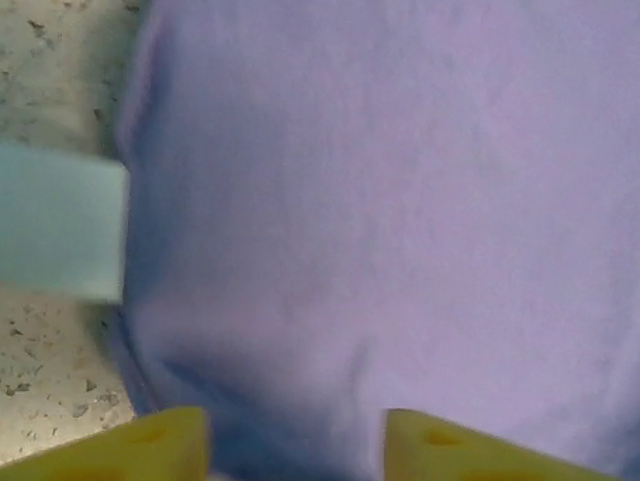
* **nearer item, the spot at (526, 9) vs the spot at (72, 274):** the spot at (72, 274)
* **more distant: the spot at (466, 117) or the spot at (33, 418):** the spot at (466, 117)
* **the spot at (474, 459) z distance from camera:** 0.073 m
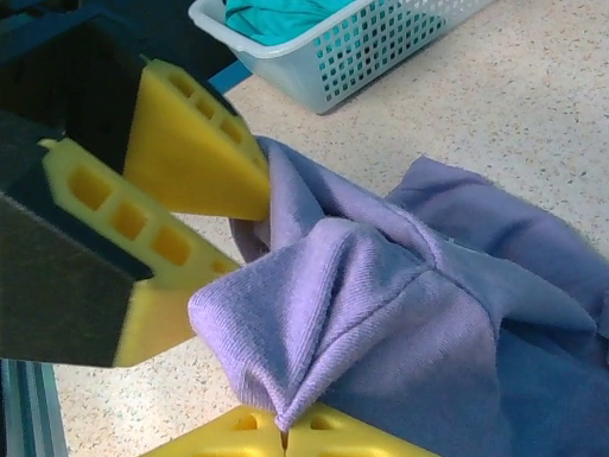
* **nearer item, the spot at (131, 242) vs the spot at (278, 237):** the spot at (131, 242)
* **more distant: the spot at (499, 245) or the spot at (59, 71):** the spot at (499, 245)
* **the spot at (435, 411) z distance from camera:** 0.110 m
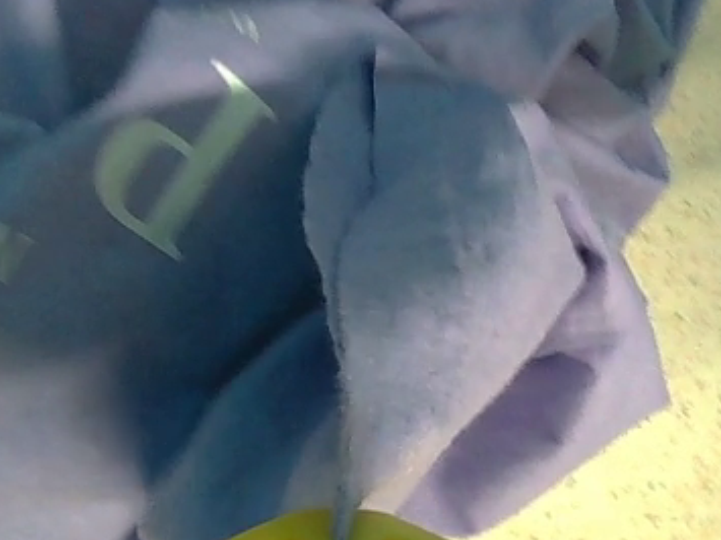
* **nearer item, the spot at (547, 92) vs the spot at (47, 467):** the spot at (47, 467)
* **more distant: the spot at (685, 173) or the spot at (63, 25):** the spot at (685, 173)
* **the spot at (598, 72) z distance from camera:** 0.276 m
